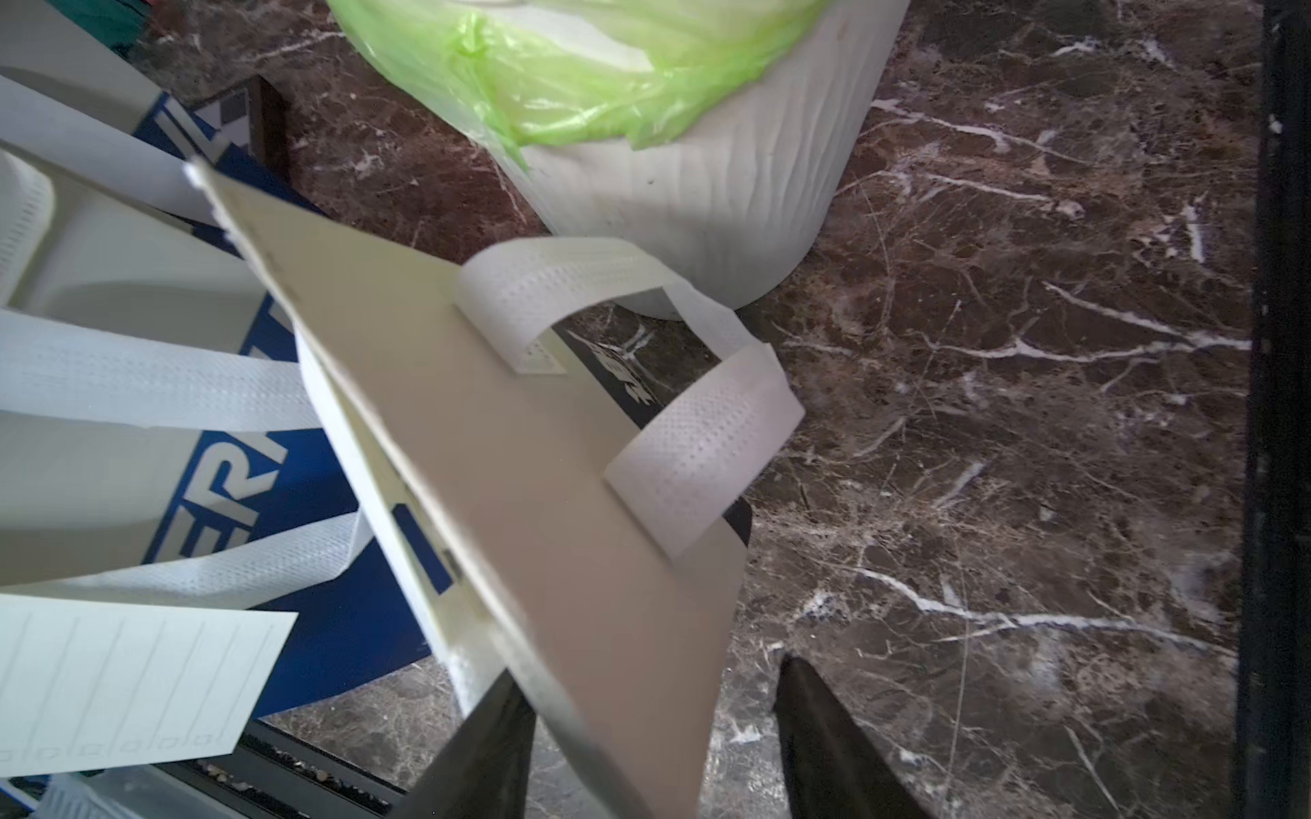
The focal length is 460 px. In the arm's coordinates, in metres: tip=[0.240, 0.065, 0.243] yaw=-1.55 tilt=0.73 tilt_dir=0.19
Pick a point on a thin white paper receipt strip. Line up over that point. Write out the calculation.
Thin white paper receipt strip: at (125, 684)
Spot straight below the gripper: (652, 682)
Gap right in the picture: about -0.194 m
Gap up in the picture: about -0.020 m
Picture right, in the arm's axes = (cos(yaw), sin(yaw)) = (cos(-1.55), sin(-1.55)) = (0.021, -1.000)
Picture up, in the arm's axes = (-sin(yaw), cos(yaw)) = (1.000, 0.021)
Move = gap right * picture right + gap up * picture up = -0.194 * (0.021, -1.000) + (-0.020) * (1.000, 0.021) = (-0.024, 0.194) m
Target = tip + move = (0.240, 0.065) + (-0.024, 0.194) = (0.216, 0.259) m
Distance to move = sqrt((-0.024)^2 + 0.194^2) = 0.195 m
Lined up before moving (within 0.02 m)? 0.195 >= 0.02, so no
